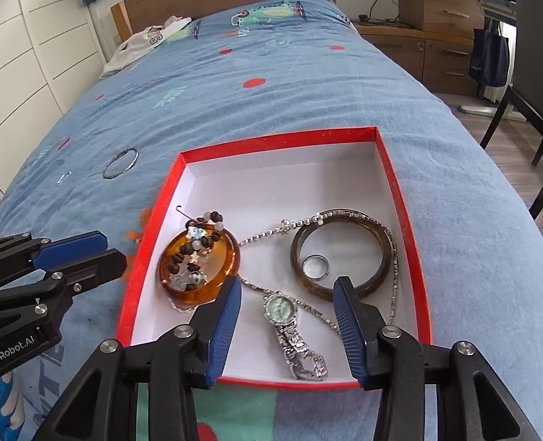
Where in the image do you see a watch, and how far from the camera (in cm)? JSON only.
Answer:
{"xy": [281, 310], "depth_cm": 17.0}

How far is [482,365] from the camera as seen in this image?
49 millimetres

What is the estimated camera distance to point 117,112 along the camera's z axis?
52.9cm

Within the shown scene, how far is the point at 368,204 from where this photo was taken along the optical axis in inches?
8.17

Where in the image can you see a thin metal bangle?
[120, 163]

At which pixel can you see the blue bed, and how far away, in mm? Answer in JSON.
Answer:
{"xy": [469, 232], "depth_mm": 169}

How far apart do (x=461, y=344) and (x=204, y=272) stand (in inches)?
7.23

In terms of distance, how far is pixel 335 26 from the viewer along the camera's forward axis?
2.784ft

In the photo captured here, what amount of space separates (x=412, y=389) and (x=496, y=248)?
185 mm

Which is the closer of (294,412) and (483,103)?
(294,412)

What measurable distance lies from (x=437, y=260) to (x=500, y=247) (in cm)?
6.9

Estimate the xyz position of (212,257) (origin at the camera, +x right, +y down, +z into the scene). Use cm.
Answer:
(-4.8, 3.0, 20.4)

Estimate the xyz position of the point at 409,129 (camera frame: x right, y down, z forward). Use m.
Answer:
(0.168, -0.112, 0.270)

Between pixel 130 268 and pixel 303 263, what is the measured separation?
0.540ft

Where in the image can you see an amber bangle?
[231, 262]

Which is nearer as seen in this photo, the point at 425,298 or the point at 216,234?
the point at 425,298

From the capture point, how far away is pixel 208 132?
344 millimetres

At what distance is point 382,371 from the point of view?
6.2cm

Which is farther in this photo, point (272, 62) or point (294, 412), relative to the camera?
point (272, 62)

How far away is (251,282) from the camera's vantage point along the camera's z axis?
194 millimetres

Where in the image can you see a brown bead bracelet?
(191, 251)

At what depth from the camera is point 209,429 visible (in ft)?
0.400

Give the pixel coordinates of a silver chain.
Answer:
(269, 234)
